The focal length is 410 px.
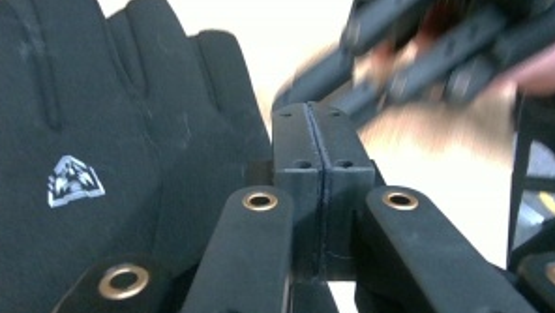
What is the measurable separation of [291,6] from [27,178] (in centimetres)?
18.2

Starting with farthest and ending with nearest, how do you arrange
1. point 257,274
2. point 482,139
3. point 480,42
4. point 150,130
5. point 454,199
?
point 482,139, point 454,199, point 150,130, point 480,42, point 257,274

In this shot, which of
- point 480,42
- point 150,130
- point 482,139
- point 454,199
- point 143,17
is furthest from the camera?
point 482,139

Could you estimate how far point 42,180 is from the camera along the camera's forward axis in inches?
5.81

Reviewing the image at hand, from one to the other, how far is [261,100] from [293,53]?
0.148 feet

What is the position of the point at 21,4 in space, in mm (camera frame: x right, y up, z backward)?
(-112, 67, -176)

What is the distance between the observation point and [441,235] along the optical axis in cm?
6.7

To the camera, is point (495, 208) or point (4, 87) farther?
point (495, 208)

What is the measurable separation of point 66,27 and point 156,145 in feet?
0.227

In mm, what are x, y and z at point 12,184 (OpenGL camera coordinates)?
(-93, -10, -142)

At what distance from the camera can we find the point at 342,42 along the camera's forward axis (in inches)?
6.96

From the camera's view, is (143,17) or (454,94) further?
(143,17)

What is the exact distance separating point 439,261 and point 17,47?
0.178 m

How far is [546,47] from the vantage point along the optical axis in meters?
0.151

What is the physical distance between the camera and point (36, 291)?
0.130m

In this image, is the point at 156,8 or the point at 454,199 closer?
the point at 156,8

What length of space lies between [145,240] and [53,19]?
0.360ft

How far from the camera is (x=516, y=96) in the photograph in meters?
0.315

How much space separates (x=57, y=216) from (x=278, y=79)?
12.7cm

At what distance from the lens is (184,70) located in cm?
19.8

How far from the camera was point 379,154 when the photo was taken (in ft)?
0.724

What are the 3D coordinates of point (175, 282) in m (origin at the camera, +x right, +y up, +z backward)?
(-0.016, -0.019, -0.062)

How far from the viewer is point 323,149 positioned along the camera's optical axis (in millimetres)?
94
